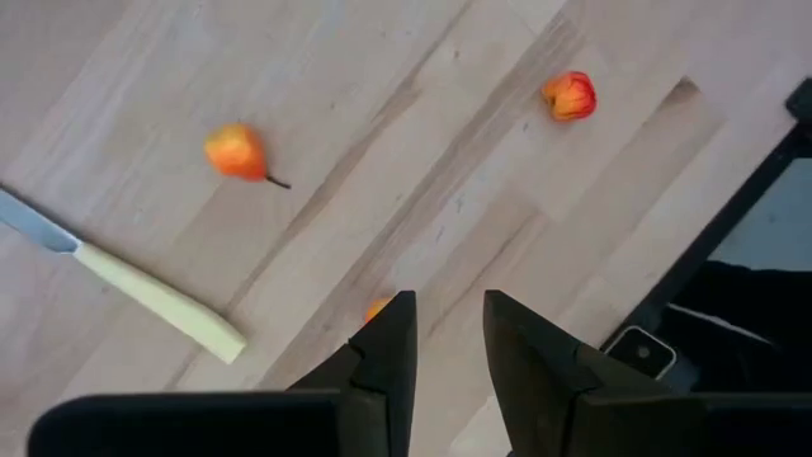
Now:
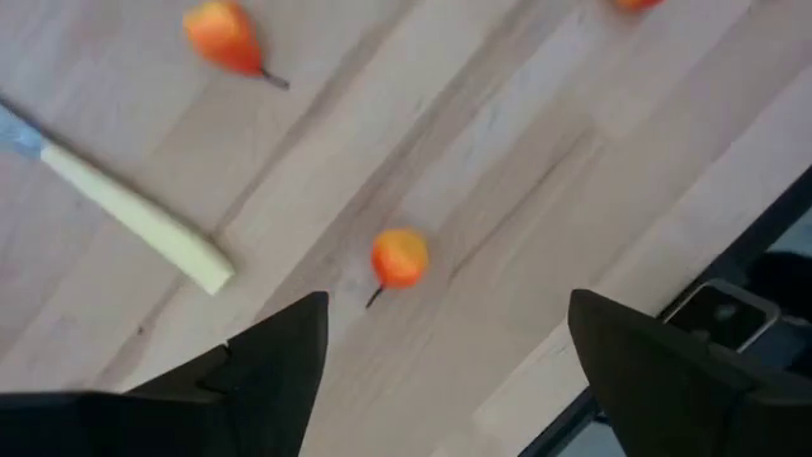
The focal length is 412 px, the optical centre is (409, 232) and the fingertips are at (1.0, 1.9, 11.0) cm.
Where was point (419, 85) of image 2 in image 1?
[397, 183]
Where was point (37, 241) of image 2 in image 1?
[65, 326]
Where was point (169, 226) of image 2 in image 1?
[185, 305]
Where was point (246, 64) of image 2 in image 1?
[256, 173]
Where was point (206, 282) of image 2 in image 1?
[221, 352]
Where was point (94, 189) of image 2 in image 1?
[119, 278]
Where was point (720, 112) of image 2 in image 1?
[632, 194]
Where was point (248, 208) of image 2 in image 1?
[257, 286]
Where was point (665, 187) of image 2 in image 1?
[594, 253]
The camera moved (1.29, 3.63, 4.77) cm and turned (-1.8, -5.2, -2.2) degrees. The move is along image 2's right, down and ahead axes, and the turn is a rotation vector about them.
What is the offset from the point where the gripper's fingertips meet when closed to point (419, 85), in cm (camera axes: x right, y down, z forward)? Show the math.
Same point in image 1: (397, 183)
Lens distortion: small
With the camera's turn undone = (397, 183) rotated by (1.8, 5.2, 2.2) degrees = (437, 170)
Shift in y = 170 - 85 = 85 px
Pixels from centre = 170 - 232 = -62 px
Depth = (focal length * move down - pixels from centre * move ahead) / shift = (412 * 3.63 - (-62) * 4.77) / 85 = (1495.56 - (-295.74)) / 85 = 1791.3 / 85 = 21.1 cm
Right of the camera = (x - centre x) * depth / focal length = (419 - 409) * 21.1 / 412 = 0.5 cm
Down from the camera = (y - centre y) * depth / focal length = (85 - 232) * 21.1 / 412 = -7.5 cm
Offset = (right, down, depth) - fingertips = (0.5, -7.5, 21.1) - (1.0, 1.9, 11.0) = (-0.5, -9.4, 10.1) cm
Between the fingers? no
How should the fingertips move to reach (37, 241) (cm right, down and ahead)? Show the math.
Same point in image 1: (65, 326)
Lens distortion: small
With the camera's turn undone = (65, 326) rotated by (1.8, 5.2, 2.2) degrees = (123, 295)
Shift in x = 123 - 37 = 86 px
Pixels from centre = 123 - 409 = -286 px
Depth = (focal length * move right - pixels from centre * move ahead) / shift = (412 * 1.29 - (-286) * 4.77) / 86 = (531.48 - (-1364.22)) / 86 = 1895.7 / 86 = 22.0 cm
Right of the camera: about -20.1 cm
Down from the camera: about 0.5 cm
Offset = (right, down, depth) - fingertips = (-20.1, 0.5, 22.0) - (1.0, 1.9, 11.0) = (-21.1, -1.4, 11.0) cm
Between the fingers? no
